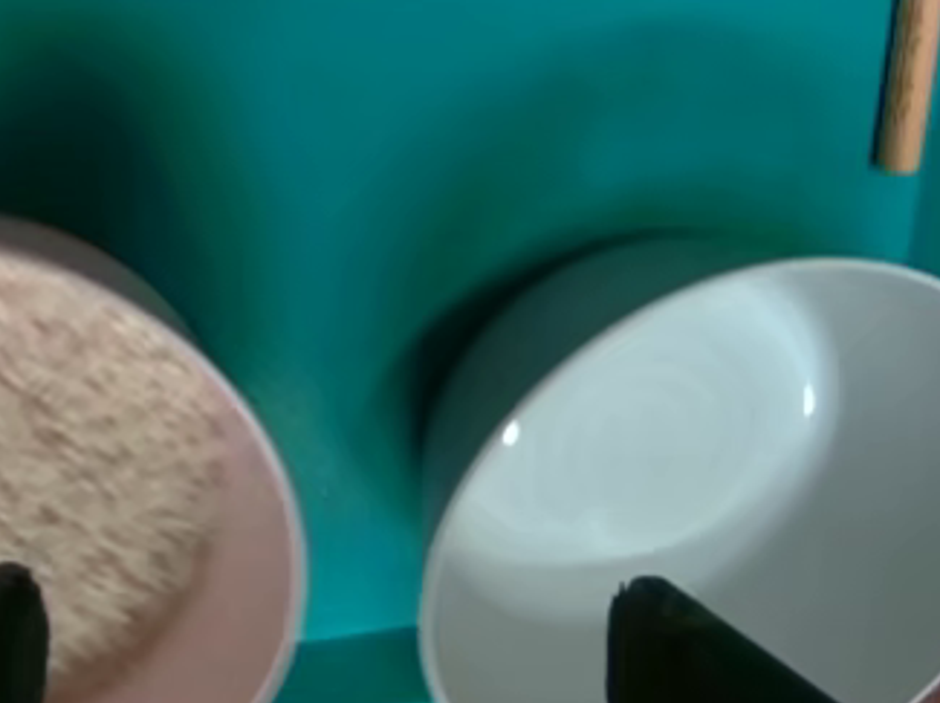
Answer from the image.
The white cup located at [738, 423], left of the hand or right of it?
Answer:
right
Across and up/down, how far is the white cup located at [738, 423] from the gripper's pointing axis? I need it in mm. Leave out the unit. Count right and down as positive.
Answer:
(90, 46)
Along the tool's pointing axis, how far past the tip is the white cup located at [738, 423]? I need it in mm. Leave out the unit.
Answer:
101
